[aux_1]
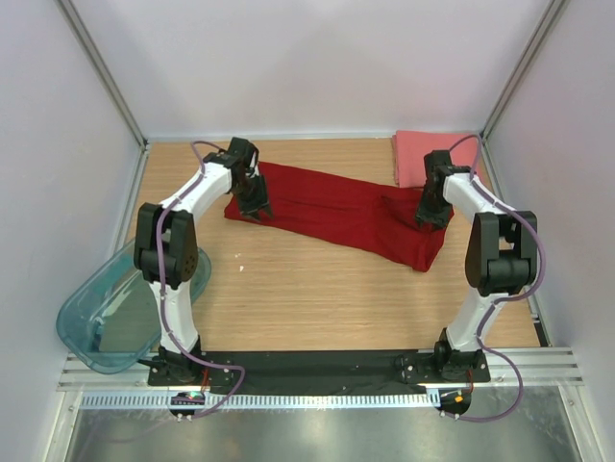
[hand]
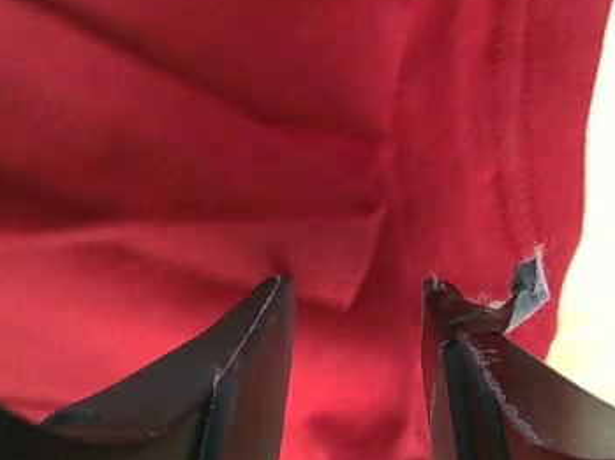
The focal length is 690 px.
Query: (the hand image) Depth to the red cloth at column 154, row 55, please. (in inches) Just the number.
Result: 6.1
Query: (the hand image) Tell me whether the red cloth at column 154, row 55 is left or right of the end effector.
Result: left
